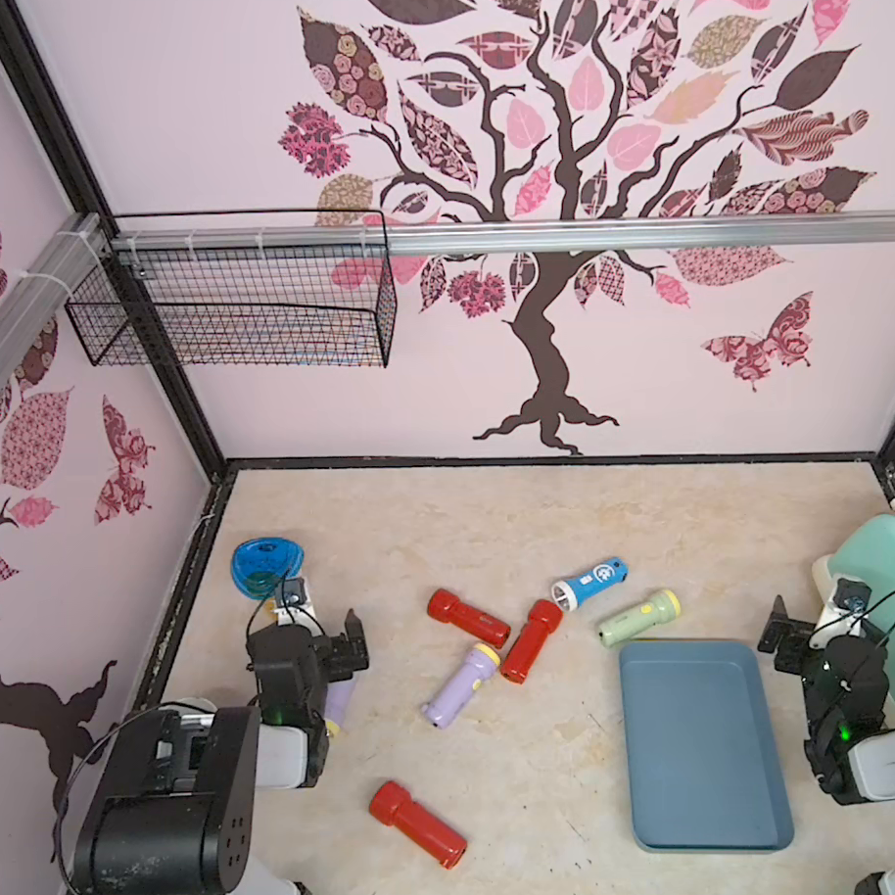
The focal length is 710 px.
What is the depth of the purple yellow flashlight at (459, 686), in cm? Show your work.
Endpoints: (425, 723), (493, 648)
True span ~ 12.9 cm
Apparent span = sqrt((493 - 425)**2 + (723 - 648)**2) = 101 px
Distance from the camera = focal length * true span / apparent span = 710 * 12.9 / 101 = 90.7 cm
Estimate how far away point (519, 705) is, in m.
0.948
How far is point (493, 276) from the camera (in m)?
1.030
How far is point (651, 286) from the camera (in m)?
1.043
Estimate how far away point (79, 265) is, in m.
0.853
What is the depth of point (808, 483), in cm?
122.4
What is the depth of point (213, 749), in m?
0.496
